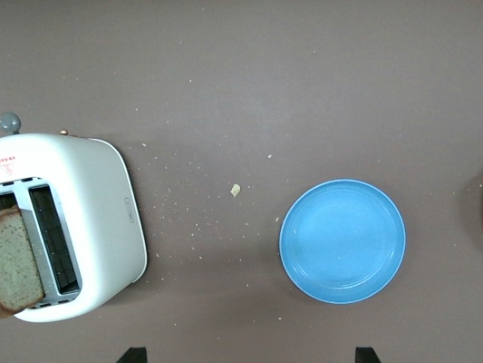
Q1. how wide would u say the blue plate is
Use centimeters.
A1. About 19.9 cm.

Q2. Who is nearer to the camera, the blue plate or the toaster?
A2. The toaster.

